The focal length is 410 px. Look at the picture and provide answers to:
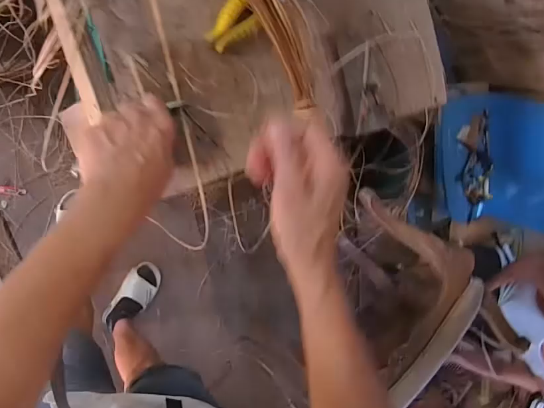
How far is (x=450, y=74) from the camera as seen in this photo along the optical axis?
1.692 m

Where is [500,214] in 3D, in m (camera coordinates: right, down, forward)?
(1.049, 0.003, 1.655)

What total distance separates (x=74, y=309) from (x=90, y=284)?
0.92 inches

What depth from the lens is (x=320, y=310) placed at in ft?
1.066

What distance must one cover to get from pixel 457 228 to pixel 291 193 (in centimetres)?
180.4

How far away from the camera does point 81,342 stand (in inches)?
24.69

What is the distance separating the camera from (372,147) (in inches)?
61.91

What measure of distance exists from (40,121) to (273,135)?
0.951 metres

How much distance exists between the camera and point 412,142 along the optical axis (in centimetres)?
118.5

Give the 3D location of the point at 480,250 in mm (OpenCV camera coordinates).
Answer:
(816, 144, 1427)

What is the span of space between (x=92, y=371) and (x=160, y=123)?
19.56 inches

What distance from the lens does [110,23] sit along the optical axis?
0.368 meters

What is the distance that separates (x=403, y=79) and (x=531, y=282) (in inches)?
51.29

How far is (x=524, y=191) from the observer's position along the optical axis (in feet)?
5.242

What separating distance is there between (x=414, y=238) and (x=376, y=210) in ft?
0.409

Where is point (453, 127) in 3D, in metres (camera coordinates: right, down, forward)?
(0.702, -0.310, 1.438)

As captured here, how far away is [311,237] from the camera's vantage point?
308 millimetres

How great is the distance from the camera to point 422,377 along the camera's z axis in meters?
0.933
